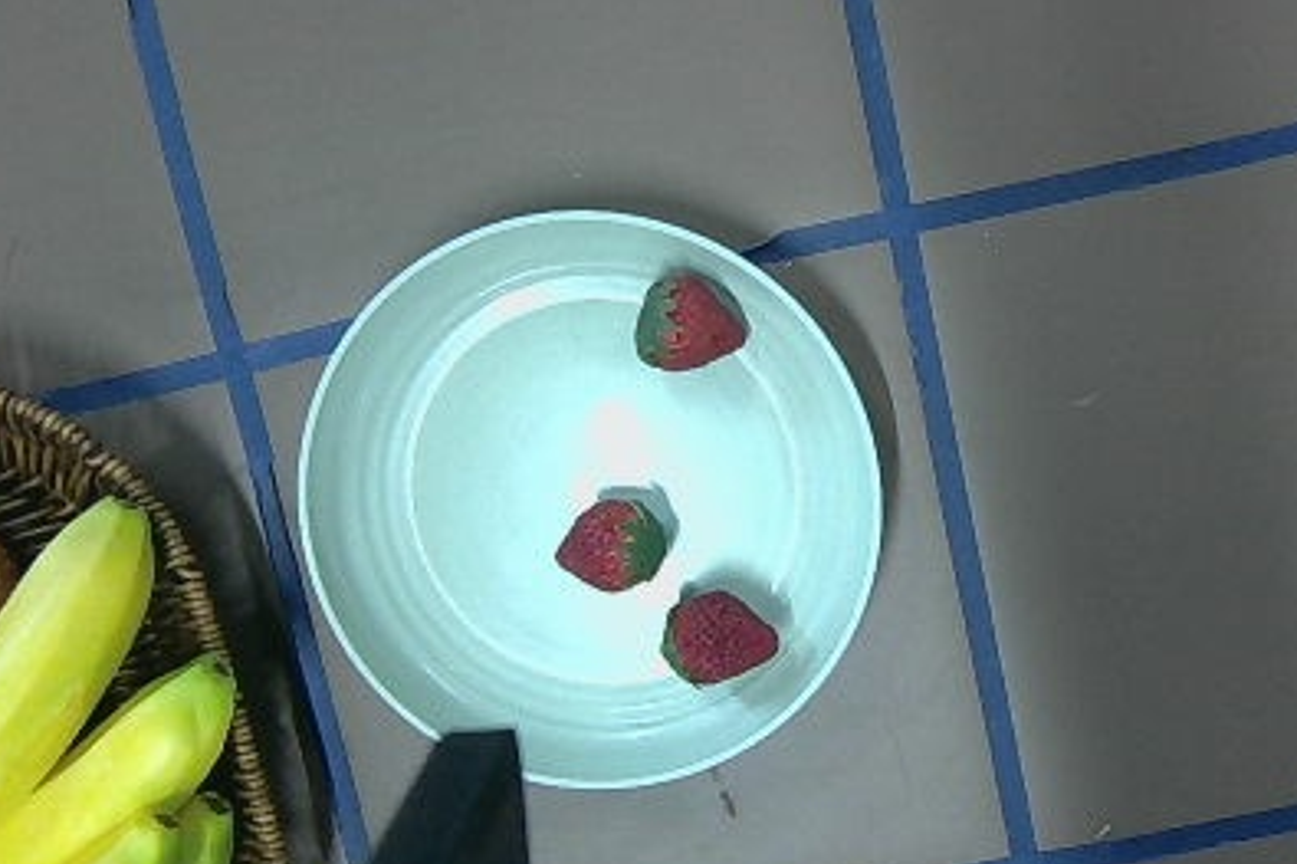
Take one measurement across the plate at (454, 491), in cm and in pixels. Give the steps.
True size: about 19.8 cm
Opposite edges: (322, 375), (863, 621)
Size in pixels = sqrt((863 - 322)^2 + (621 - 375)^2) = 594 px
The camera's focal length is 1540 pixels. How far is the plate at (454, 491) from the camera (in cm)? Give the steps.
Depth = focal length * true size / size in pixels = 1540 * 19.8 / 594 = 51.3 cm
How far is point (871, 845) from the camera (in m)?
0.555
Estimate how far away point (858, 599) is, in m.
0.514
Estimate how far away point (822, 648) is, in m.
0.522
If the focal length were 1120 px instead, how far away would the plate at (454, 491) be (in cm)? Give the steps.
Depth = focal length * true size / size in pixels = 1120 * 19.8 / 594 = 37.3 cm
